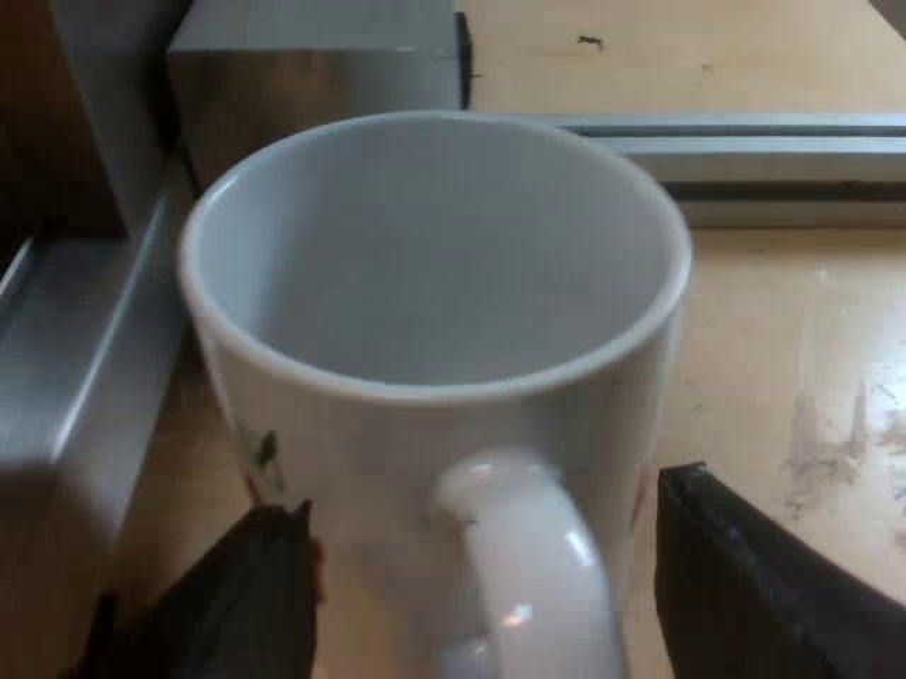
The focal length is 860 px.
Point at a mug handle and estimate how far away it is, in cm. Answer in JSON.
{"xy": [530, 543], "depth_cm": 10.7}
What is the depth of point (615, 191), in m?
0.16
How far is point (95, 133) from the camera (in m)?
0.19
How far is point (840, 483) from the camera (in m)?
0.22
